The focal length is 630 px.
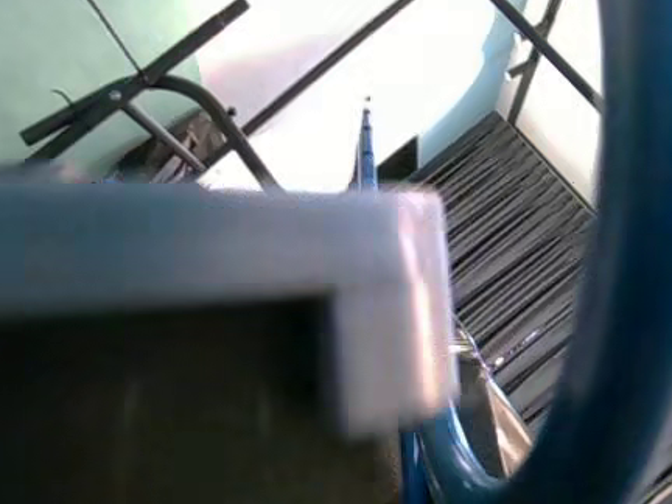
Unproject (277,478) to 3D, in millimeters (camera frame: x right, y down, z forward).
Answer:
(-6, 25, 70)

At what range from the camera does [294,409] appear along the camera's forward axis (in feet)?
0.222

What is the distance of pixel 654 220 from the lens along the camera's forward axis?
0.225 feet

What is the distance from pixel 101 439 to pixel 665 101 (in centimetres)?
6.4

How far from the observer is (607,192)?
7.0 cm

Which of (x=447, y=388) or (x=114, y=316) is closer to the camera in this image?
(x=114, y=316)

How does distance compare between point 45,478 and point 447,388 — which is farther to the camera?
point 447,388

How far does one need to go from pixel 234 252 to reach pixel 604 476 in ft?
0.144

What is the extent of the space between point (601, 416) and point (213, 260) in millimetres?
43

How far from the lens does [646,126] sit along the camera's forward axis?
66 millimetres

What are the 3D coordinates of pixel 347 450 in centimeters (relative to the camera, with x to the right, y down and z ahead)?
(0.1, 2.3, 7.3)

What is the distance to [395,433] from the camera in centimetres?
7.9

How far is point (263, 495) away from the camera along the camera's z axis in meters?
0.070

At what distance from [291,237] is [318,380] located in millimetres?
15

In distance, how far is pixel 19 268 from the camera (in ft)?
0.189

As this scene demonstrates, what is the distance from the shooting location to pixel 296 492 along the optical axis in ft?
0.236

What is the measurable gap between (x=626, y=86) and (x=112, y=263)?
2.16 inches

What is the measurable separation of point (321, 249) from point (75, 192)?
25 millimetres

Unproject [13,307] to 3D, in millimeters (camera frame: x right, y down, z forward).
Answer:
(-30, 5, 57)

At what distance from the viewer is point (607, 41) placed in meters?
0.066
